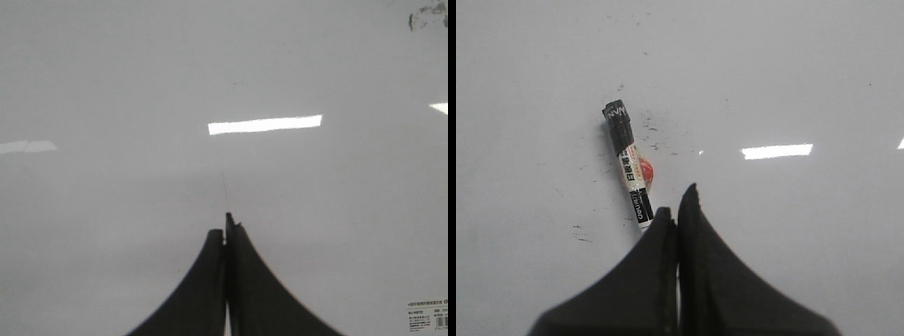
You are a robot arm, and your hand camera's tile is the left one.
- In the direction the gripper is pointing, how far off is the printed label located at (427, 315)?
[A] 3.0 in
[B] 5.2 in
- B
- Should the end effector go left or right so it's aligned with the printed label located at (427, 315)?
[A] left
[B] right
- B
